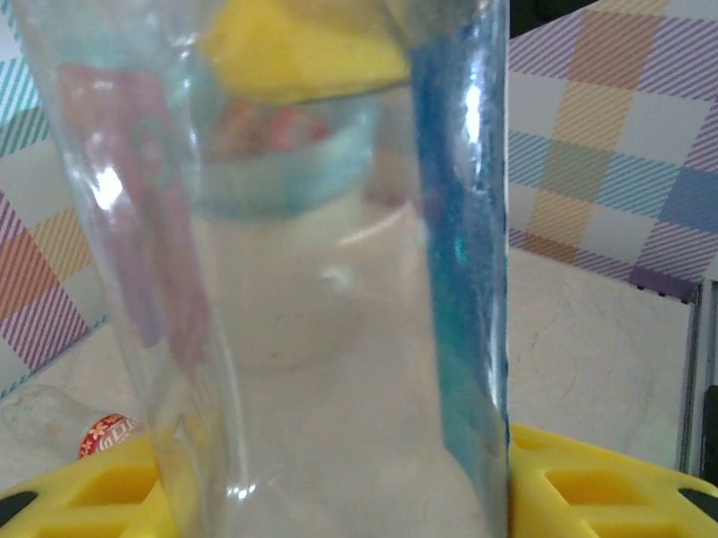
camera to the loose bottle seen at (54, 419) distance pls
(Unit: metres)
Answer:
About 0.482 metres.
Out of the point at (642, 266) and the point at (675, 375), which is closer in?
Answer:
The point at (675, 375).
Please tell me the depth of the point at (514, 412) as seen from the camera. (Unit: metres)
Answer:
About 0.532 metres.
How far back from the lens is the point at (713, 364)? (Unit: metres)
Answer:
About 0.576 metres.
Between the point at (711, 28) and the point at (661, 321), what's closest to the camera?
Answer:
The point at (711, 28).
